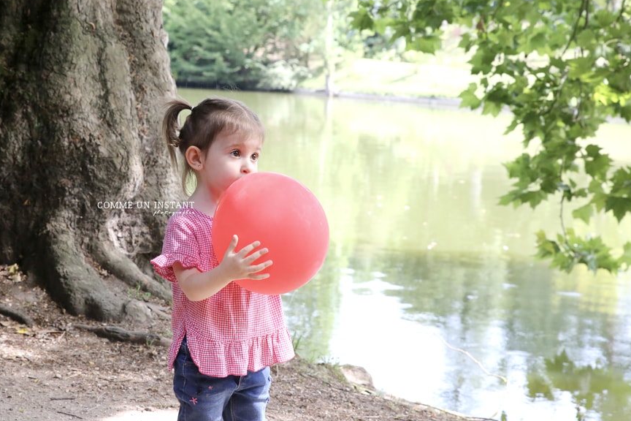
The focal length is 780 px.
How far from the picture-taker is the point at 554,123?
584cm

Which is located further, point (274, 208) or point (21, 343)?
point (21, 343)

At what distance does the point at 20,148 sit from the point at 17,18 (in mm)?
753

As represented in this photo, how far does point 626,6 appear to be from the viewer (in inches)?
247

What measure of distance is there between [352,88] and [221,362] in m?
37.3

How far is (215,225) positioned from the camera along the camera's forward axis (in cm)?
217

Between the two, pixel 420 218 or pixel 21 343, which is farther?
pixel 420 218

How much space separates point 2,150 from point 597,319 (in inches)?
208

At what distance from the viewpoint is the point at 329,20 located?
39132mm

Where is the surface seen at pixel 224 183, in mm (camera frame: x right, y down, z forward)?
(-272, -80, 2317)

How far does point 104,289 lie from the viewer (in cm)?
440

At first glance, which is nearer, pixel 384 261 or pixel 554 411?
pixel 554 411

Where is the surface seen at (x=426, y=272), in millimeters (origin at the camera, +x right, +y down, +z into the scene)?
(1165, 657, 8170)

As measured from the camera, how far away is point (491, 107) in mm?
6003

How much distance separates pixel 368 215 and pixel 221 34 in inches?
1170

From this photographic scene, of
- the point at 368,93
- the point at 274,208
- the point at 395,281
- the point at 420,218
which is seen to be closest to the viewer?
the point at 274,208

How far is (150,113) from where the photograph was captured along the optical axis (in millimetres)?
4811

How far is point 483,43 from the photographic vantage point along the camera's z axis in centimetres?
637

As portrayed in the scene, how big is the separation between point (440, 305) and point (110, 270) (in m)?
3.50

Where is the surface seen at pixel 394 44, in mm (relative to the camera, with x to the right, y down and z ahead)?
(4223, -8818, 41335)

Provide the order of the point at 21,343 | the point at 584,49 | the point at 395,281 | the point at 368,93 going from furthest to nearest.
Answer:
the point at 368,93
the point at 395,281
the point at 584,49
the point at 21,343

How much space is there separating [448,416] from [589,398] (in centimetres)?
184

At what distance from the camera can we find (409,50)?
620 cm
